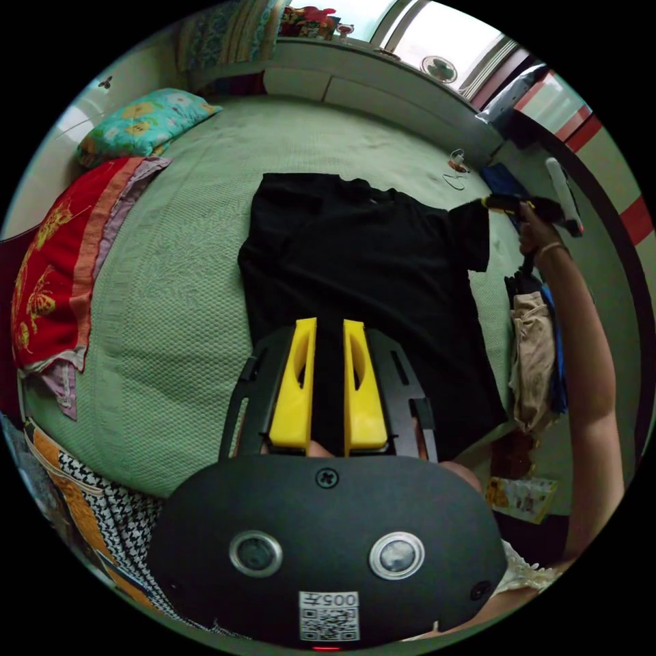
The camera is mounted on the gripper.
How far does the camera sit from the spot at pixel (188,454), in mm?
240

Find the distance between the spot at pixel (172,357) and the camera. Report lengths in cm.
26.3

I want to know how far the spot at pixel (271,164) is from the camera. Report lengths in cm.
42.3

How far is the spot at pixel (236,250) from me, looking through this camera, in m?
0.331

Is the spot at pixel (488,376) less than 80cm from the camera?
yep

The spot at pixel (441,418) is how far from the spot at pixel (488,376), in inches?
7.7

